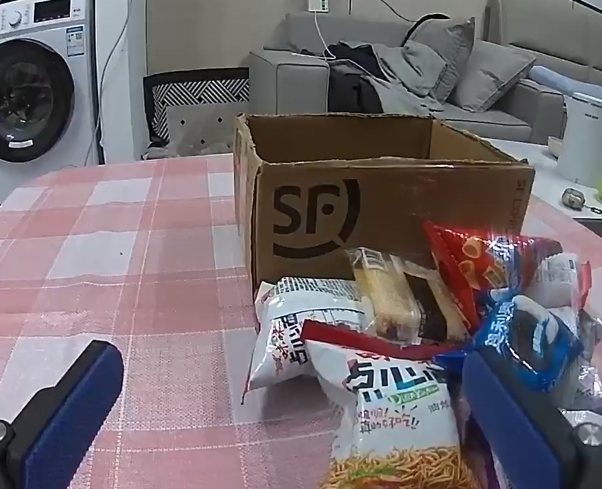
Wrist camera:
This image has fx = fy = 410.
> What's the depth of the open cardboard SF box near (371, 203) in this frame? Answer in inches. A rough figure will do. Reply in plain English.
Maybe 12 in.
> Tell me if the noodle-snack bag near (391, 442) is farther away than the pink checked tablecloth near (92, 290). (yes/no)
no
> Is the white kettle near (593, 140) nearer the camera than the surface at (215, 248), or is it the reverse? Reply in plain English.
That's the surface at (215, 248).
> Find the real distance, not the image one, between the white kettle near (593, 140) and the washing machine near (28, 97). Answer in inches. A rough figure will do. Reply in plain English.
Somewhere around 101 in.
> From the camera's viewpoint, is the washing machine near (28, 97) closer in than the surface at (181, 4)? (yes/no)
yes
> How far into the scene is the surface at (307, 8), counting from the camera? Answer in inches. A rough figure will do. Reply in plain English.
I'd say 100 in.
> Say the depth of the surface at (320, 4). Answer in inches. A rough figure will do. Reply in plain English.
I'd say 99 in.
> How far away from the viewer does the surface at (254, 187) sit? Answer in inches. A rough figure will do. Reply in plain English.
That's 11 in.
